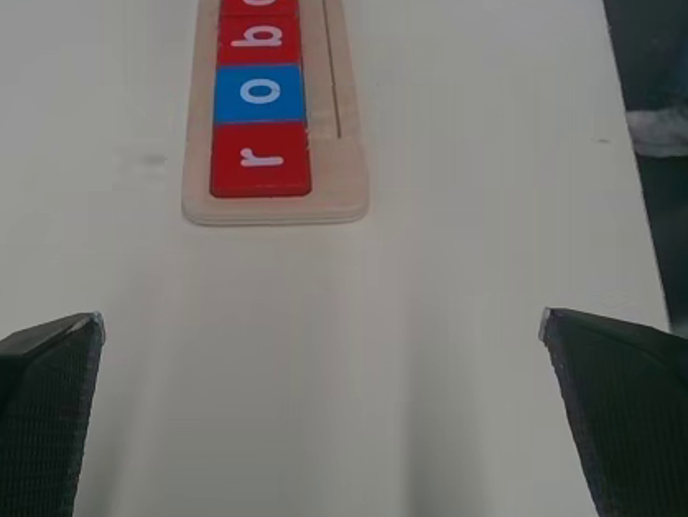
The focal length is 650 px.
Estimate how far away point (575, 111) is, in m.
0.241
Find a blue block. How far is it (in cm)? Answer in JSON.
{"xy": [257, 93], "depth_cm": 23.9}
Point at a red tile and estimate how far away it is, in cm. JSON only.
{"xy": [260, 162], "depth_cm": 22.0}
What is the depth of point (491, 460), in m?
0.167
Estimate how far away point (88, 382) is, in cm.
9.7
